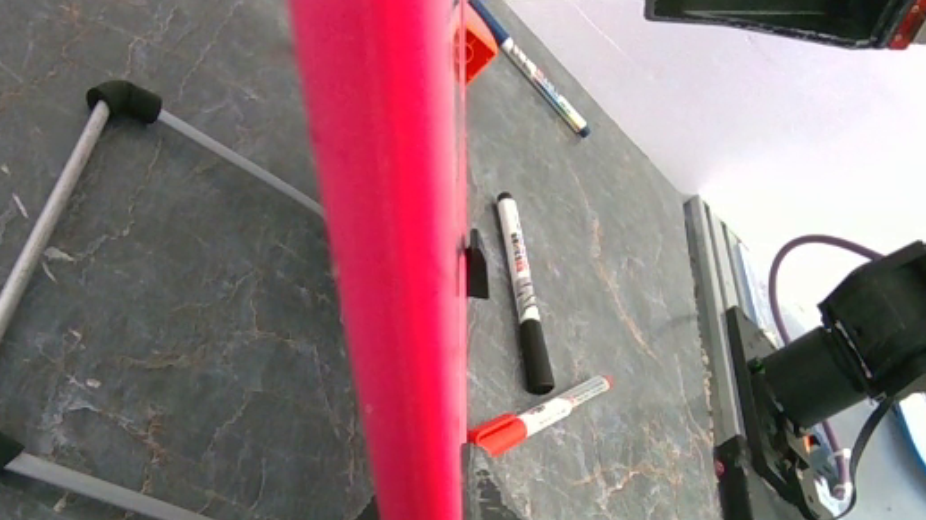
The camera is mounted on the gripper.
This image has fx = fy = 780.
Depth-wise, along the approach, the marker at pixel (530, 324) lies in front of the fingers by 7 inches.
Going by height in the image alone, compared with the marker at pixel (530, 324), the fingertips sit lower.
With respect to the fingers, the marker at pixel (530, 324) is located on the right.
